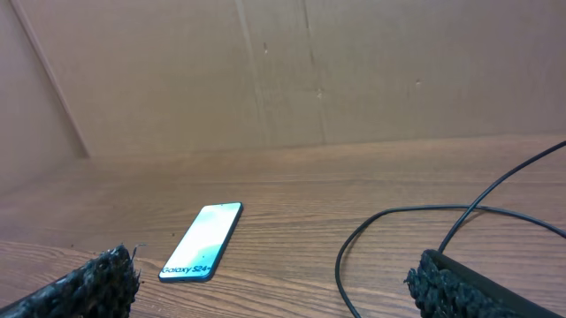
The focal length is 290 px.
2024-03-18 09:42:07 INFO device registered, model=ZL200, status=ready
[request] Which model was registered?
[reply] ZL200
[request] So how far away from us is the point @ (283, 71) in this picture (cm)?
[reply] 61.8 centimetres.
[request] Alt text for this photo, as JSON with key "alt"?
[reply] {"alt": "A small flat box lies on a wooden surface near a dark cable, with a plain wall behind."}
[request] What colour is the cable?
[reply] Black
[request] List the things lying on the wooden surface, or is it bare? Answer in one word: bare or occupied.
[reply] Occupied
